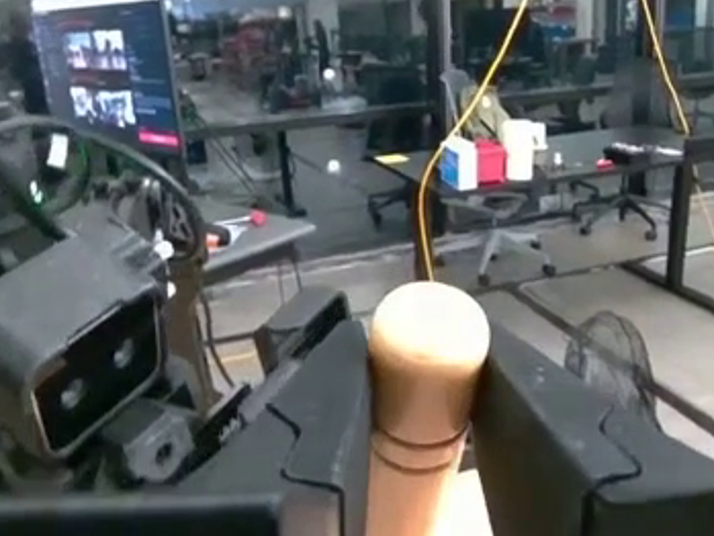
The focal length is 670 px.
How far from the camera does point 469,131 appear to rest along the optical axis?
2882 mm

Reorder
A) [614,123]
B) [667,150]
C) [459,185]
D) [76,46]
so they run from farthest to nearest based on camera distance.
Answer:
[614,123] → [667,150] → [459,185] → [76,46]

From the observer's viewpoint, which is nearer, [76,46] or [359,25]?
[76,46]

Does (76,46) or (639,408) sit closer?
(76,46)

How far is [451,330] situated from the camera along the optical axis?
0.302 ft

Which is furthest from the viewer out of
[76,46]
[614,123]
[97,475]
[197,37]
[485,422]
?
[614,123]

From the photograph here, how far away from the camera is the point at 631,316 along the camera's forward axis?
11.116 feet

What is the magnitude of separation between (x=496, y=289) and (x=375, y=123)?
1505 mm

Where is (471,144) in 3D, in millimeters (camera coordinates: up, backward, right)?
(510, -2683, 471)

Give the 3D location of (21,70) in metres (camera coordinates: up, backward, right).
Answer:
(1.132, -3.720, -1.922)

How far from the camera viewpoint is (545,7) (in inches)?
177.13

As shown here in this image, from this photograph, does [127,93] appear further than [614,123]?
No

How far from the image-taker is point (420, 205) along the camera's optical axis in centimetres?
282.5

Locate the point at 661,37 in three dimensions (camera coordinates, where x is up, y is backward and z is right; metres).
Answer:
(1.732, -4.829, 2.293)

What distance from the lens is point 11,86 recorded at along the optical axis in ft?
12.21

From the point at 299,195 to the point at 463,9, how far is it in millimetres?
1688

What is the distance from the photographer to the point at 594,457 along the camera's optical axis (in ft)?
0.21

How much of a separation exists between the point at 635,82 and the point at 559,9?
76.7 centimetres

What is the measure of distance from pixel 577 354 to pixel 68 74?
1.54 m

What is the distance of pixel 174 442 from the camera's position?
0.22m

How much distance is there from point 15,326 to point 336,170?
4.46 meters

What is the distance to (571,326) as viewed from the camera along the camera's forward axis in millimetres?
3310

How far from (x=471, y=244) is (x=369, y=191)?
826 mm
